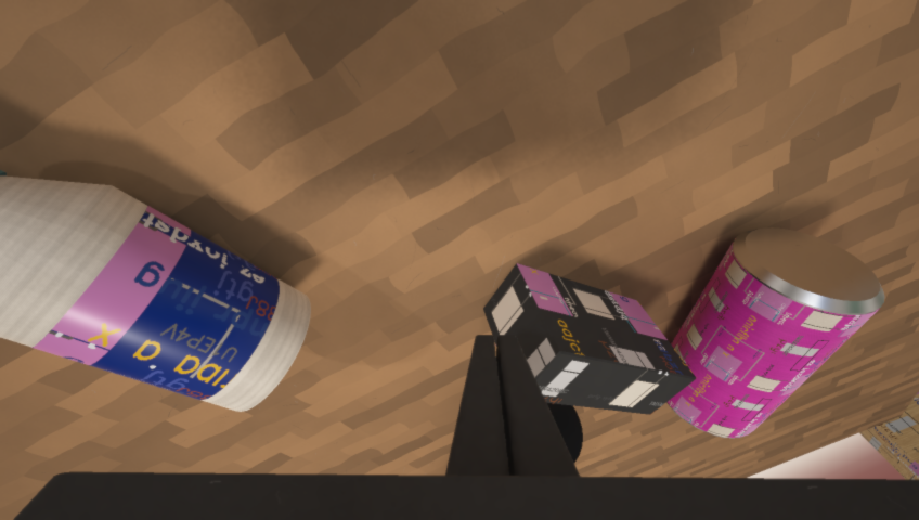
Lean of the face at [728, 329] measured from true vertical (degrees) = 13
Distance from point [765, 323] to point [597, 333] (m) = 0.09
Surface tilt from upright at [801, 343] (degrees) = 63
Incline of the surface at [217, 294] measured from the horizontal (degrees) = 67
